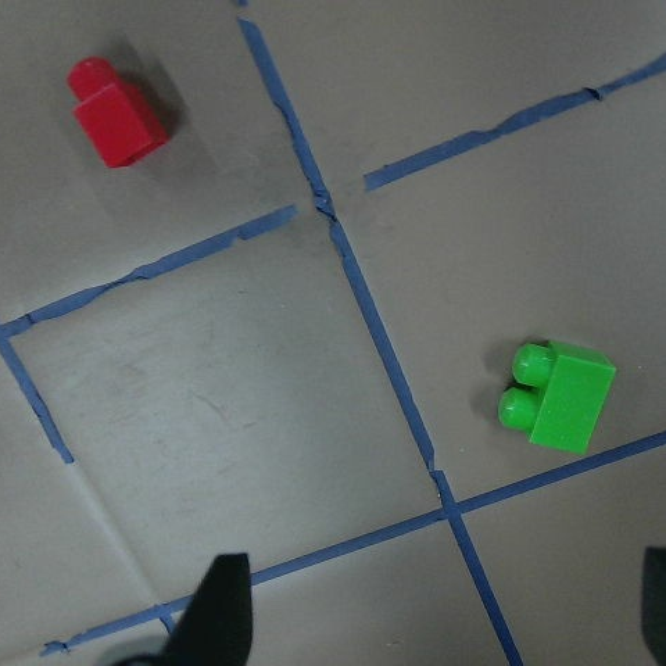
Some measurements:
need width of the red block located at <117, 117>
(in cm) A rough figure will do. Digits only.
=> 4
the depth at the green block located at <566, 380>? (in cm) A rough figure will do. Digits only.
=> 40
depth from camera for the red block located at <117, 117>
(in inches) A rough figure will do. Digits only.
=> 14
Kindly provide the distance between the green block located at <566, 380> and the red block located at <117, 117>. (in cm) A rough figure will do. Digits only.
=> 30
